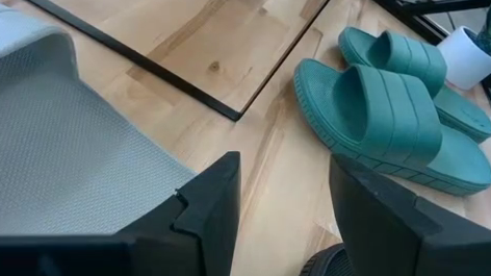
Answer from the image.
- Which has fewer pixel columns between it and the image's left edge: the teal slide at column 367, row 104 or the grey slide at column 41, row 166?
- the grey slide
- Would a block dropped immediately to the image-right of the teal slide at column 367, row 104 crowd the space between the teal slide at column 367, row 104 and the grey slide at column 41, row 166?
- no
- If someone denied that the grey slide at column 41, row 166 is nearer the camera than the teal slide at column 367, row 104, would they be right or wrong?
- wrong
